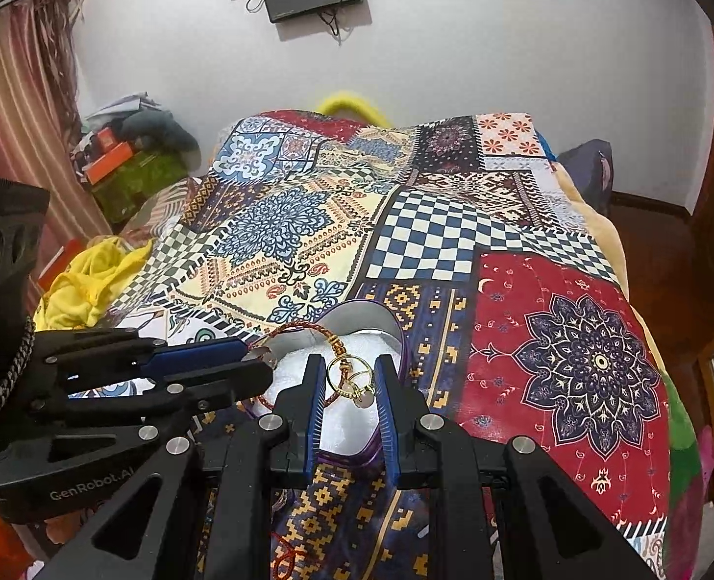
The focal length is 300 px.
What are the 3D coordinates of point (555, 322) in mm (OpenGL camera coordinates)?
(132, -21, -170)

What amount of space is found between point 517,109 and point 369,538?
1.444 m

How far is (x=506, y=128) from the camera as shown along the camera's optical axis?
1.658ft

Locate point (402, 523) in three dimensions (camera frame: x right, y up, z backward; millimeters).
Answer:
(22, -107, -107)

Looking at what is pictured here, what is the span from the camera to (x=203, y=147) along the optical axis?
142.9cm

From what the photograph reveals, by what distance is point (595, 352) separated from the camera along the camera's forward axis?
0.478 ft

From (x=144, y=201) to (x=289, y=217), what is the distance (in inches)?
56.07

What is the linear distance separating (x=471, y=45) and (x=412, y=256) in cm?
119.8

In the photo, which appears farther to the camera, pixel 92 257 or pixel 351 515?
pixel 92 257

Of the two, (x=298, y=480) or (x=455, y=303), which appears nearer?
(x=298, y=480)

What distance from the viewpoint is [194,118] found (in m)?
1.288

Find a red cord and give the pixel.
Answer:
(287, 558)

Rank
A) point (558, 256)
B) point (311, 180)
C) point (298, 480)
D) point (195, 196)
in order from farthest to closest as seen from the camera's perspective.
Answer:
point (195, 196)
point (311, 180)
point (558, 256)
point (298, 480)

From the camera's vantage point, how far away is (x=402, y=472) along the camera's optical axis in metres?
0.065

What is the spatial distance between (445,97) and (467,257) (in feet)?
3.869

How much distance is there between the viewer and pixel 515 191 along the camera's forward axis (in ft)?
1.345

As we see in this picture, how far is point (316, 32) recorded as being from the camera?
0.927 meters

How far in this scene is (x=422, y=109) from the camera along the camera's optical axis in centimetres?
112.8
